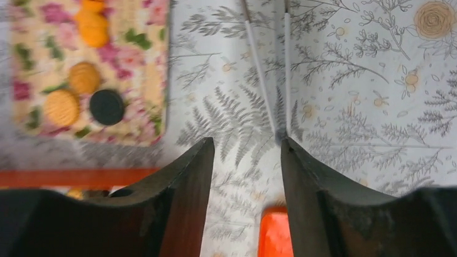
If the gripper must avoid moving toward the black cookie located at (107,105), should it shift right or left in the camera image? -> right
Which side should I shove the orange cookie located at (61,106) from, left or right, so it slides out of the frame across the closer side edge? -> right
